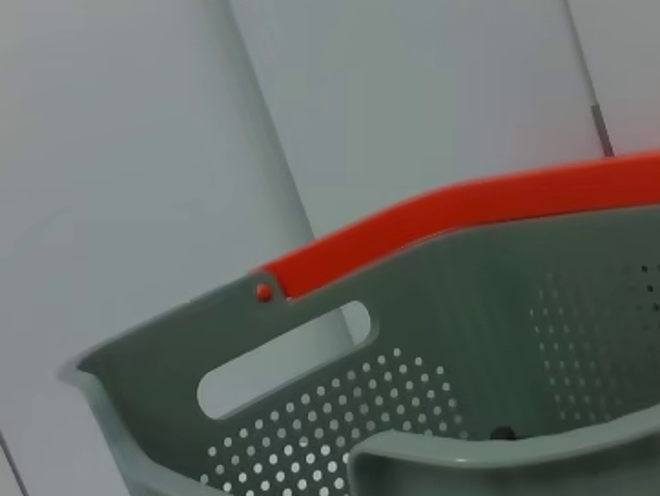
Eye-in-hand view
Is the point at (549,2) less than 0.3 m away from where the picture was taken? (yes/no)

No

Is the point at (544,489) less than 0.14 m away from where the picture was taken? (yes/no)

No

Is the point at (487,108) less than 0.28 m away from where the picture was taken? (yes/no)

No

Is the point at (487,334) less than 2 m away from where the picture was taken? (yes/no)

Yes

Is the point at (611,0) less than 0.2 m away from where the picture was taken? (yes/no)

No

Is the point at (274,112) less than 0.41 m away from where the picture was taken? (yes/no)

No

